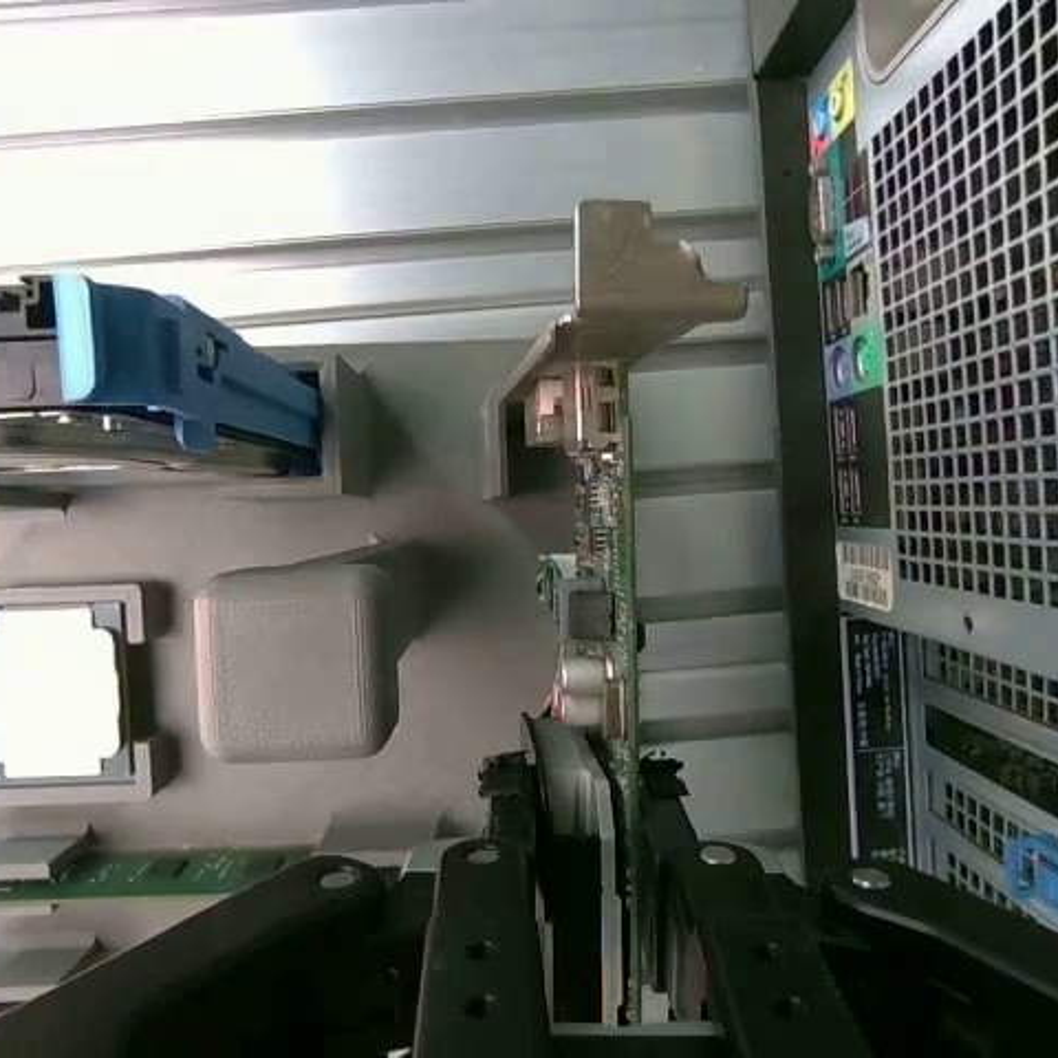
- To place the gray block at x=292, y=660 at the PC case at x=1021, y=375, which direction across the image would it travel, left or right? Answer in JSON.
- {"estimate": "right"}
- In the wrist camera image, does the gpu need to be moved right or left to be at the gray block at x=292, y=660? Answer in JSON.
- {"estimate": "left"}
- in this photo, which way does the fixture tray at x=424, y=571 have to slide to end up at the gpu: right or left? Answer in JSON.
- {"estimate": "right"}
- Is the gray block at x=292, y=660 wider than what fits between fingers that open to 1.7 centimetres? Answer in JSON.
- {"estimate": true}
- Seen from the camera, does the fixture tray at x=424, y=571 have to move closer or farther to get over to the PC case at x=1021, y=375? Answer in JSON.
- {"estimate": "closer"}
